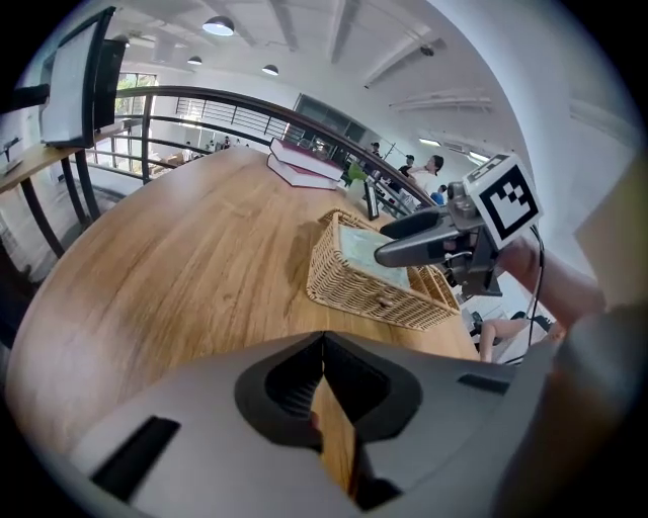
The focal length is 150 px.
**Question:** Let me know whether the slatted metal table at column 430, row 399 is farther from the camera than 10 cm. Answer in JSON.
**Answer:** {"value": null}

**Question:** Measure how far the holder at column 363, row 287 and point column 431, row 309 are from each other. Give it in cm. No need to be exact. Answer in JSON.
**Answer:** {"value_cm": 15}

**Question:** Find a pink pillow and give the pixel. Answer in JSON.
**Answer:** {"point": null}

